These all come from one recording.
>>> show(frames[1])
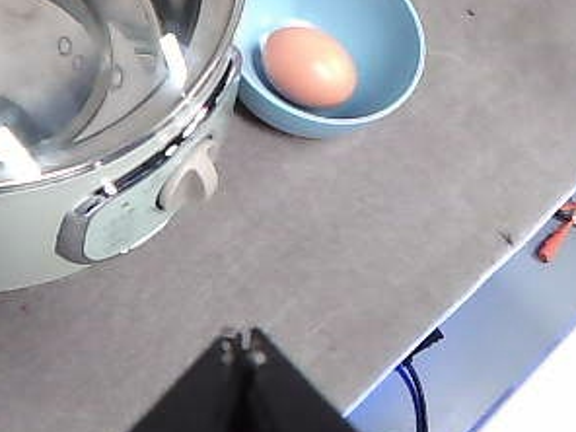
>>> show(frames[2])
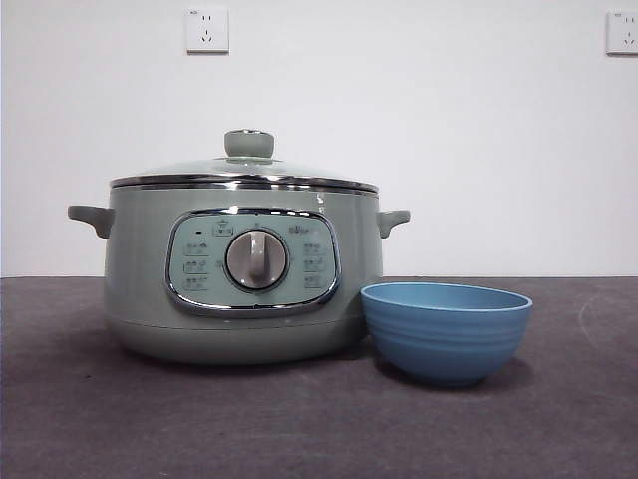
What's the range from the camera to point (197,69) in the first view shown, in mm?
Roughly 373 mm.

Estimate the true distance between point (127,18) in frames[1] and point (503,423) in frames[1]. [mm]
296 mm

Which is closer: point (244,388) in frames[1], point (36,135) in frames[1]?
The nearer one is point (244,388) in frames[1].

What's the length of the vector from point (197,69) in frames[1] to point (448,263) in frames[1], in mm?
I'd say 208 mm.

